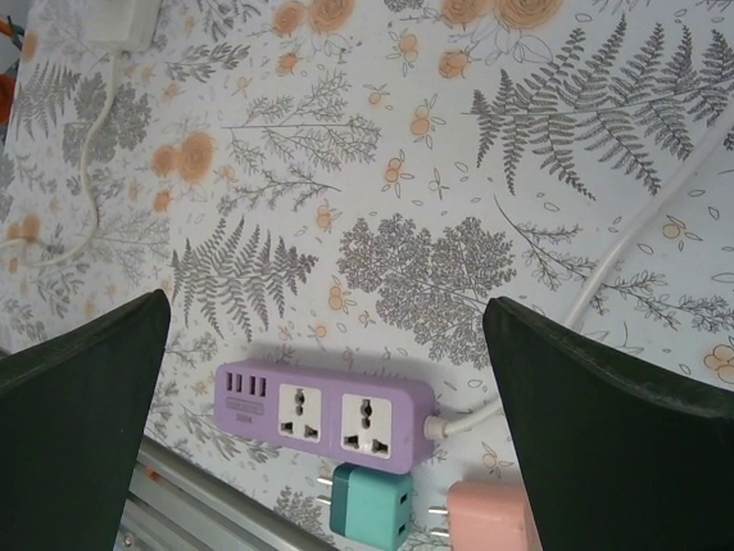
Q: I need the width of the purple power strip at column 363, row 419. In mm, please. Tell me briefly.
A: It measures about 52 mm.
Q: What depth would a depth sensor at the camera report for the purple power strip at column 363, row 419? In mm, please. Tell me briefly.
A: It's about 305 mm away.
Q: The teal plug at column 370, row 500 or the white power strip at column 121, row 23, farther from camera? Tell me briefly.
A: the white power strip
